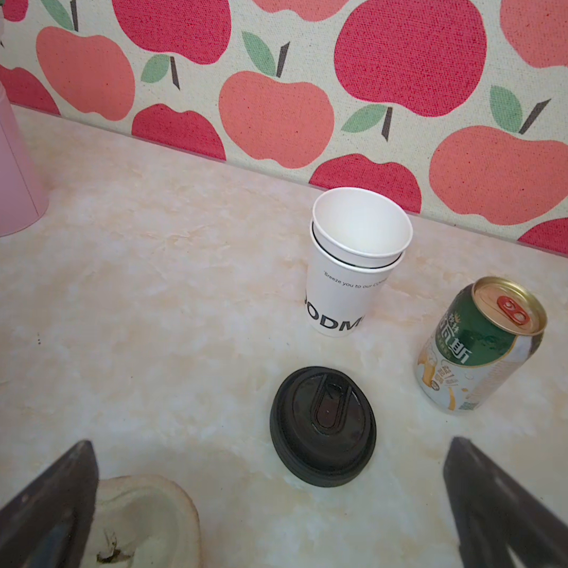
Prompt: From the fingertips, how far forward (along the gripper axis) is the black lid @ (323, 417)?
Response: 5.6 inches

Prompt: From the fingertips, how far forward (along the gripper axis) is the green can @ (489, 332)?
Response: 5.9 inches

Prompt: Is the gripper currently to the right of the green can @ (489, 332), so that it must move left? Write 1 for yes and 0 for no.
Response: 0

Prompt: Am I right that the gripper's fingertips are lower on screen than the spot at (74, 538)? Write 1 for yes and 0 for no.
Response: 0

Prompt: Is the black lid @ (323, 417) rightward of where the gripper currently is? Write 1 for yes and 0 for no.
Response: 1

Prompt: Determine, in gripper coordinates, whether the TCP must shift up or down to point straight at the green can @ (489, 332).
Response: down

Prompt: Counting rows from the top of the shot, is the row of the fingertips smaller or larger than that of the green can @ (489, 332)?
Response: larger

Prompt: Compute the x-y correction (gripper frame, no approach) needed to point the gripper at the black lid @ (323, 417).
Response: right by 1.8 inches, down by 6.1 inches

